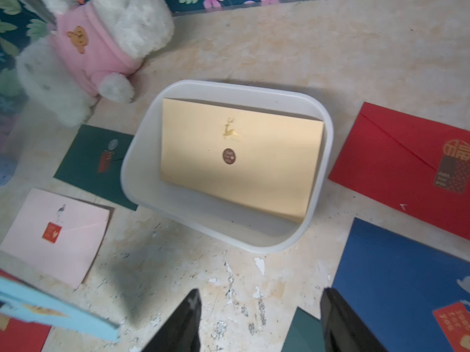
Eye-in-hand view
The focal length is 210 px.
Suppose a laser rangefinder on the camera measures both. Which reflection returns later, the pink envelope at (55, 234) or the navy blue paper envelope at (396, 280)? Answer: The pink envelope.
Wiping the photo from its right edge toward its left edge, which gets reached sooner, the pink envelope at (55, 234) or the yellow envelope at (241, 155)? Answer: The yellow envelope.
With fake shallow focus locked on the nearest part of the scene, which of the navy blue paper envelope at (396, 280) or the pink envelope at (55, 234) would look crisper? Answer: The navy blue paper envelope.
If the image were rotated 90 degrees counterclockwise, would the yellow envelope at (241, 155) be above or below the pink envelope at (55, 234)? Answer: Above.
